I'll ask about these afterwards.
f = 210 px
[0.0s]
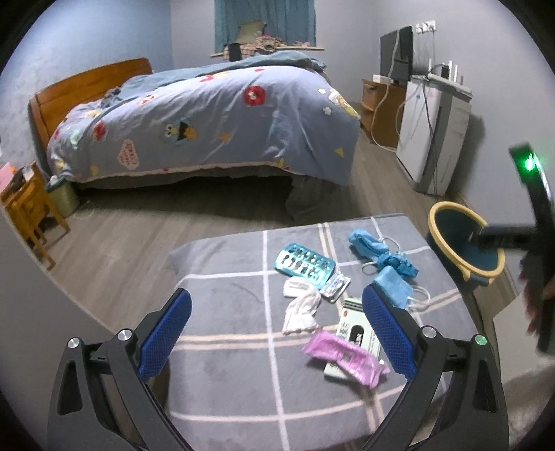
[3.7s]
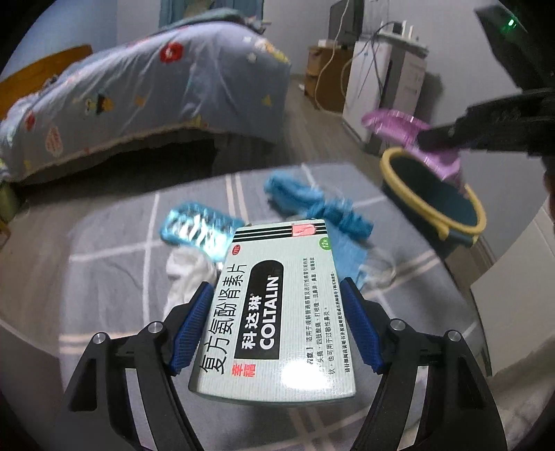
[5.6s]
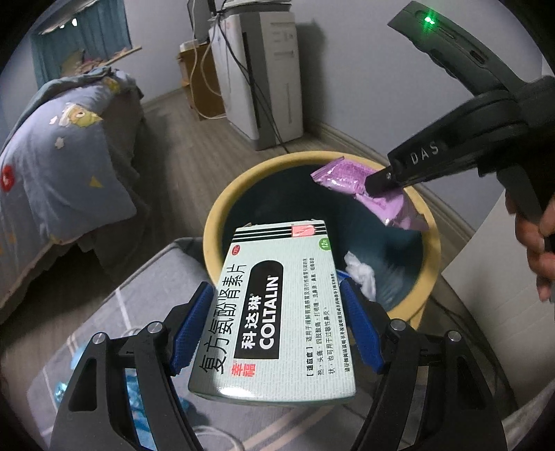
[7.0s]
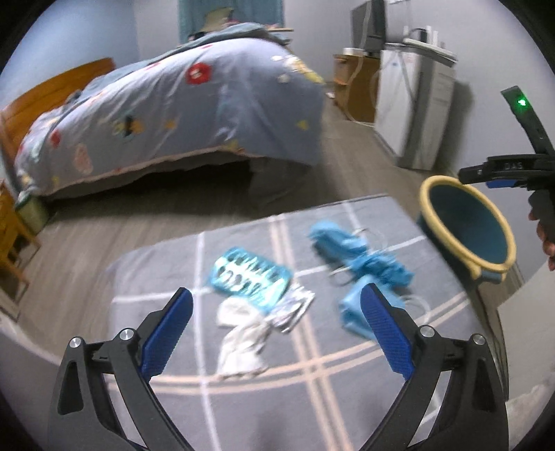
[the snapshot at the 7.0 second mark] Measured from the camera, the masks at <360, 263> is ten inches away.
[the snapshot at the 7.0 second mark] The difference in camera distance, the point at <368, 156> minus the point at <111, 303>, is twenty-eight inches.
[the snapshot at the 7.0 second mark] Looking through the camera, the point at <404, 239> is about twelve inches away.
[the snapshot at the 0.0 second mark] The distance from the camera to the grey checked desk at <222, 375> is ten inches.
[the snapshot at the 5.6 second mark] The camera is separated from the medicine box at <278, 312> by four inches.
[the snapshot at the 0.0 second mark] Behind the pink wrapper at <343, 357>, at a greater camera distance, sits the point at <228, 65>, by twenty inches.
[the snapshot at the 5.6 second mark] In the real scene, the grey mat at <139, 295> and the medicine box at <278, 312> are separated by eight inches, point to point.
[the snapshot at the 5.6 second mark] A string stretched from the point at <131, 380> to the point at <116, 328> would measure three inches.
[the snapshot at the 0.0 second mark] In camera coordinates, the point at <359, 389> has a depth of nine inches.
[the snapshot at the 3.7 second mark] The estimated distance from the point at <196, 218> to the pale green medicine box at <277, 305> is eight inches.
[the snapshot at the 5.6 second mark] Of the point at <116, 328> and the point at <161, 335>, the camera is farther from the point at <116, 328>.
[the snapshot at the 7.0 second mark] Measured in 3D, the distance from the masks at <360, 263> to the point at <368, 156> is thirty-five inches.
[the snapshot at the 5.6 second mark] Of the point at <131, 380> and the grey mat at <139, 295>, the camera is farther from the grey mat at <139, 295>.
